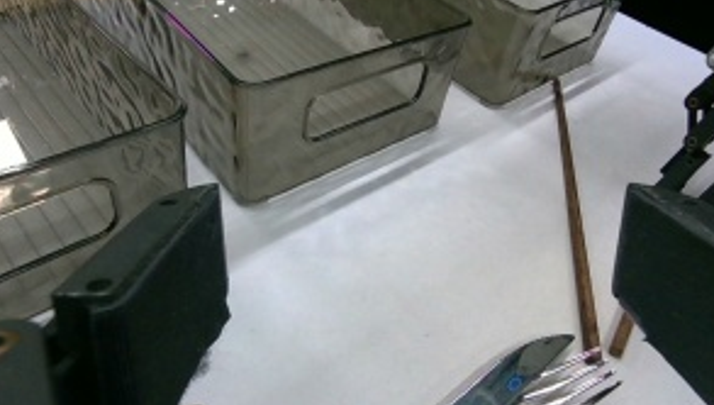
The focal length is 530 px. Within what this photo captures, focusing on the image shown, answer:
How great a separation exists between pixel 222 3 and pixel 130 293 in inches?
16.04

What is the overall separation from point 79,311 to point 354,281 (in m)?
0.194

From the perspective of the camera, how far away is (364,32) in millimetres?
376

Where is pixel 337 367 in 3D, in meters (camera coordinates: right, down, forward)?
(-0.008, 0.068, 0.223)

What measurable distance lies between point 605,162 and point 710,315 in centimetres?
30.1

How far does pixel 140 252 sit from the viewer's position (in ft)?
0.240

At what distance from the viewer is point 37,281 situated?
0.680ft

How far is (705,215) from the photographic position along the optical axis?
0.261 feet

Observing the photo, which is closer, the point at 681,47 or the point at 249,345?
the point at 249,345

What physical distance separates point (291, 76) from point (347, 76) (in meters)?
0.035

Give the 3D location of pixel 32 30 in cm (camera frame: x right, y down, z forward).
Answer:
(-19.8, -10.6, 32.6)

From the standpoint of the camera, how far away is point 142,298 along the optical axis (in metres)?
0.068

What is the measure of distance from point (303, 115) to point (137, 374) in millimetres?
197

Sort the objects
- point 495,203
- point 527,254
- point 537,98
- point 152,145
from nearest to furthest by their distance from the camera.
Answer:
point 152,145 < point 527,254 < point 495,203 < point 537,98

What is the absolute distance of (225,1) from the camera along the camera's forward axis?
42.8 cm

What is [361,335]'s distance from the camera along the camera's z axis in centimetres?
23.5

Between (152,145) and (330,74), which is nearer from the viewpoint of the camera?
(152,145)

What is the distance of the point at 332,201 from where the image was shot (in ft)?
0.949

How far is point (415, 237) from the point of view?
27.8 cm

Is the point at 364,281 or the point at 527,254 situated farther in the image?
the point at 527,254

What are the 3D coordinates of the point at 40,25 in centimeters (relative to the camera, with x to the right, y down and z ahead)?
(-18.5, -10.3, 31.0)

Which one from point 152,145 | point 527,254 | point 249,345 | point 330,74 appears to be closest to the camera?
point 152,145

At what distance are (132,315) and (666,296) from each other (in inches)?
3.08
